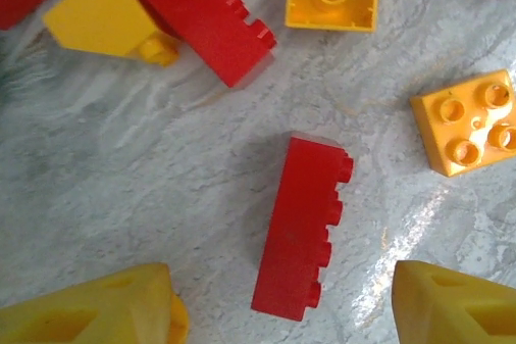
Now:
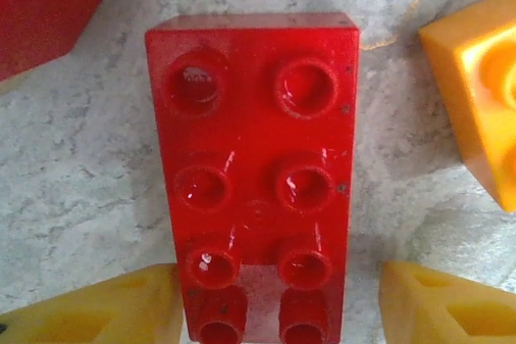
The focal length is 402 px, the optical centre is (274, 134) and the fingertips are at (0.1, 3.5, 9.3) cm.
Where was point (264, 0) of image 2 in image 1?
[340, 77]
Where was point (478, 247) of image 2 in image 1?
[441, 224]
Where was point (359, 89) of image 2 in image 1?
[380, 123]
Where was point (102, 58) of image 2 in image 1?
[259, 94]
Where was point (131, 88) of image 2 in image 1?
[269, 110]
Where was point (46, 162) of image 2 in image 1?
[212, 145]
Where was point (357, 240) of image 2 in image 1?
[373, 211]
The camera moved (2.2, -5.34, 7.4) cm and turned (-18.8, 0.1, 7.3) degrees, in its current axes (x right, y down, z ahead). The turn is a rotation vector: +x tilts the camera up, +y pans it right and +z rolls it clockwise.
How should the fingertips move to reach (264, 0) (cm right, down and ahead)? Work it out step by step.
In image 1: (340, 77)
Lens distortion: small
Corrected for the turn = (340, 77) rotated by (18.8, -0.1, -7.3) degrees = (329, -79)
Disparity in y = -79 − 0 = -79 px
Pixels from centre = -79 − 134 = -213 px
Depth = (focal length × move down − pixels from centre × move ahead) / disparity = (402 × (-5.34) − (-213) × 7.4) / (-79) = (-2146.68 − (-1576.2)) / (-79) = -570.48 / (-79) = 7.2 cm
Right of the camera = (x − centre x) × depth / focal length = (264 − 274) × 7.2 / 402 = -0.2 cm
Down from the camera = (y − centre y) × depth / focal length = (0 − 134) × 7.2 / 402 = -2.4 cm
Offset = (right, down, depth) − fingertips = (-0.2, -2.4, 7.2) − (0.1, 3.5, 9.3) = (-0.3, -5.9, -2.1) cm
Between the fingers? no
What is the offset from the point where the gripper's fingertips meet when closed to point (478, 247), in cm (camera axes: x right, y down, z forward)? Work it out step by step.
In image 1: (441, 224)
Lens distortion: small
Corrected for the turn = (441, 224) rotated by (18.8, -0.1, -7.3) degrees = (440, 69)
Disparity in y = 69 − 247 = -178 px
Pixels from centre = 69 − 134 = -65 px
Depth = (focal length × move down − pixels from centre × move ahead) / disparity = (402 × (-5.34) − (-65) × 7.4) / (-178) = (-2146.68 − (-481)) / (-178) = -1665.68 / (-178) = 9.4 cm
Right of the camera = (x − centre x) × depth / focal length = (478 − 274) × 9.4 / 402 = 4.8 cm
Down from the camera = (y − centre y) × depth / focal length = (247 − 134) × 9.4 / 402 = 2.6 cm
Offset = (right, down, depth) − fingertips = (4.8, 2.6, 9.4) − (0.1, 3.5, 9.3) = (4.7, -0.9, 0.1) cm
Between the fingers? maybe
